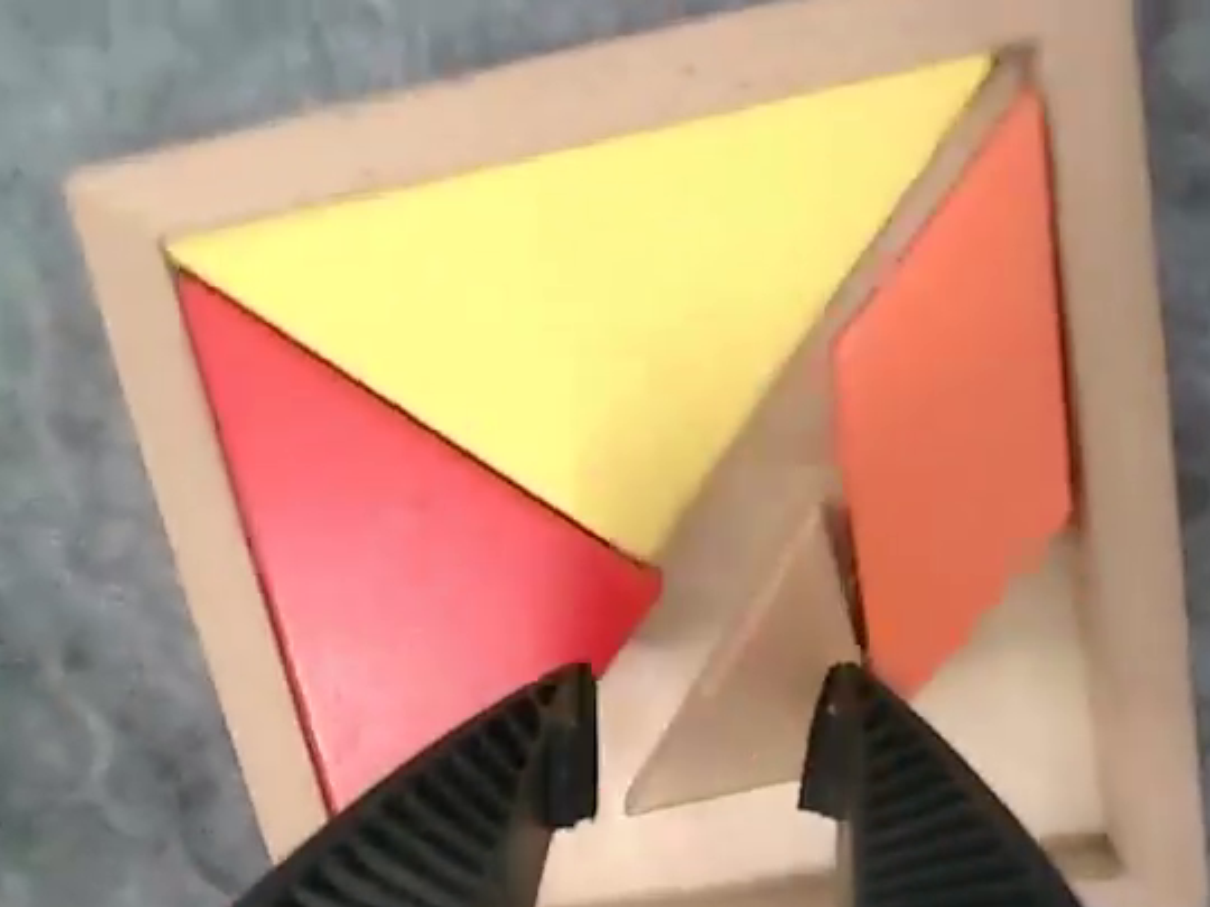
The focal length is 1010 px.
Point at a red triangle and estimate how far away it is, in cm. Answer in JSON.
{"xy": [399, 560], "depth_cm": 12.6}
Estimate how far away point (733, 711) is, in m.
0.128
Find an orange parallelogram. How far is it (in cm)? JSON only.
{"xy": [960, 426], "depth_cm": 11.7}
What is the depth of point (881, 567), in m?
0.121
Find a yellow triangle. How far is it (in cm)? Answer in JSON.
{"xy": [601, 314], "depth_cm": 11.8}
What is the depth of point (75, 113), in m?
0.127
